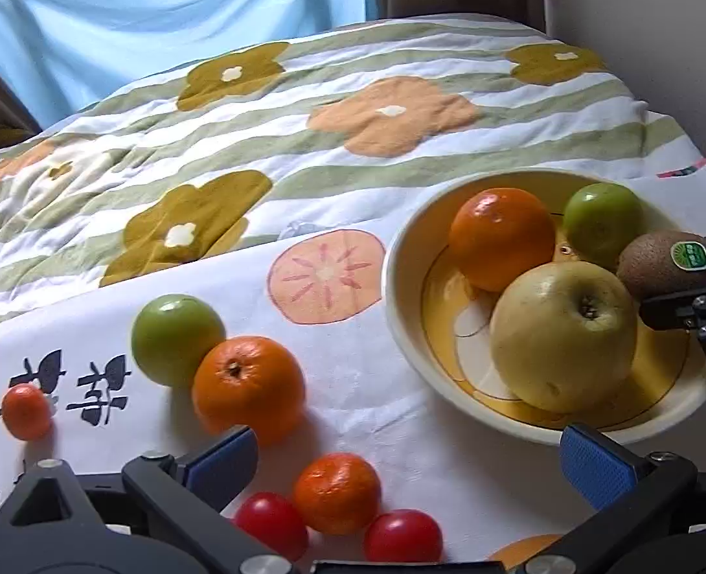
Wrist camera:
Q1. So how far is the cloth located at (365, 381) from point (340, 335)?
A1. about 1.4 inches

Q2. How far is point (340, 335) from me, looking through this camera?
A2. about 11.1 inches

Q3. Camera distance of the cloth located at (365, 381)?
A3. about 10.2 inches

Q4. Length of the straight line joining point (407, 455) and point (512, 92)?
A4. about 31.3 inches

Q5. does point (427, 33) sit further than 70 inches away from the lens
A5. no

